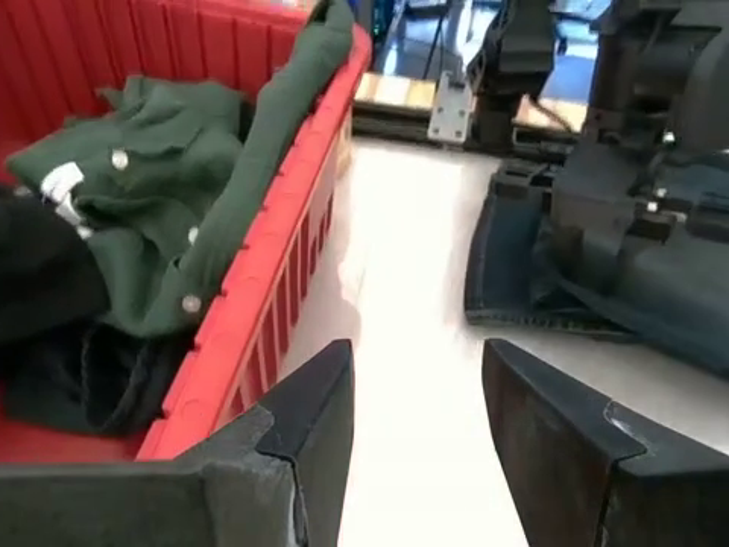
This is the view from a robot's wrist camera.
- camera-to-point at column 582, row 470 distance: 6.3 cm
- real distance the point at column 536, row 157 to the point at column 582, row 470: 65.2 cm
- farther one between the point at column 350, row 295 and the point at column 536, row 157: the point at column 536, row 157
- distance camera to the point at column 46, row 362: 35.7 cm
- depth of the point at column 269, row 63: 46.1 cm
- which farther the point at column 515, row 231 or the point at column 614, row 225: the point at column 515, row 231
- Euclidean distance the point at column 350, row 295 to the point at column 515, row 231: 19.0 cm
